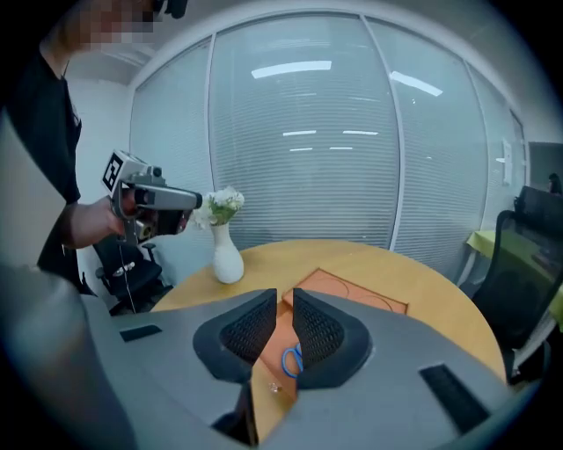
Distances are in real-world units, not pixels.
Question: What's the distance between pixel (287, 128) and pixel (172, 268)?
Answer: 162.0 cm or so.

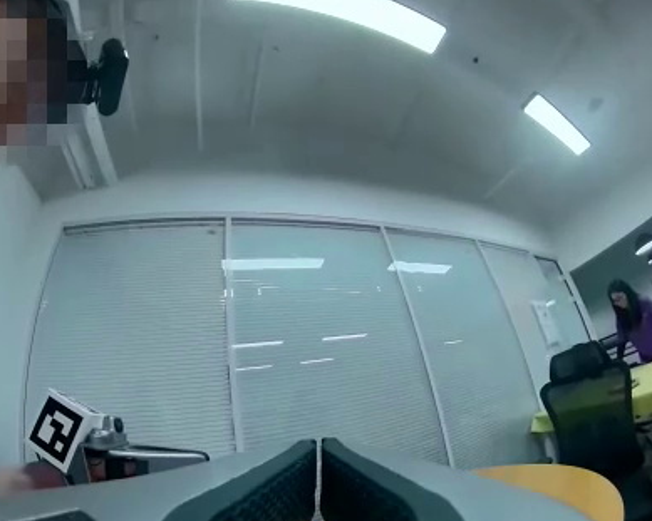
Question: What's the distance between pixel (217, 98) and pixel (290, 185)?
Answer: 132.9 cm or so.

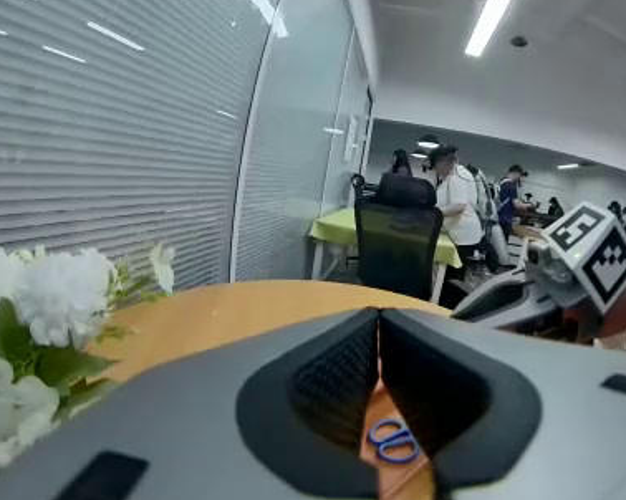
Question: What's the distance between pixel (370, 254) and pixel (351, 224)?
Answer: 54.9 cm or so.

